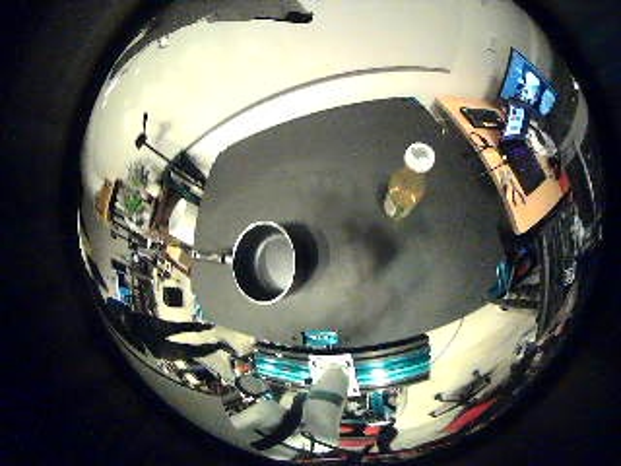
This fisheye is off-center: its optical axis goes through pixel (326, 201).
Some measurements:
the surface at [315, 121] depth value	65 centimetres.
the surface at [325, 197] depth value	44 centimetres.
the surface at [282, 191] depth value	49 centimetres.
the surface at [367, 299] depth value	29 centimetres.
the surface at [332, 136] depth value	57 centimetres.
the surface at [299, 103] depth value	64 centimetres.
